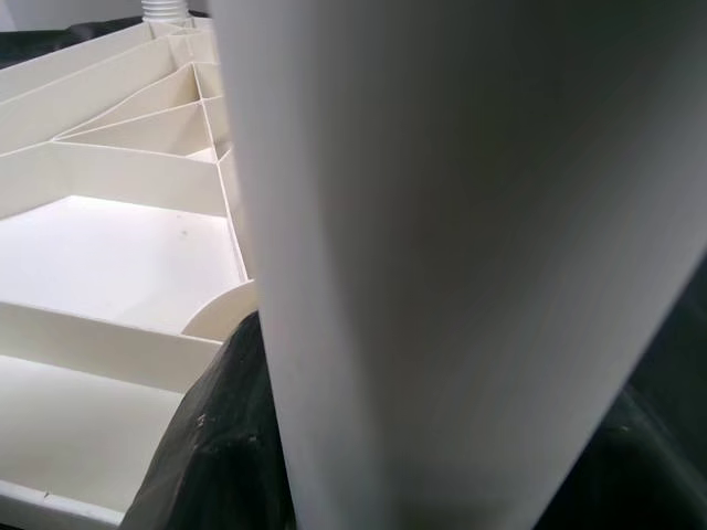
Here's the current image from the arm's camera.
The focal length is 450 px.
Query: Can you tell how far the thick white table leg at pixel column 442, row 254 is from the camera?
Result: 1.9 inches.
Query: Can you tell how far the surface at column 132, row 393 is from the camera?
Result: 7.2 inches.
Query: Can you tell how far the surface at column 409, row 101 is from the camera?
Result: 1.7 inches.
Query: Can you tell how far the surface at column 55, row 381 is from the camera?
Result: 7.3 inches.
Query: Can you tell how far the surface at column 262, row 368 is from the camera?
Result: 2.6 inches.
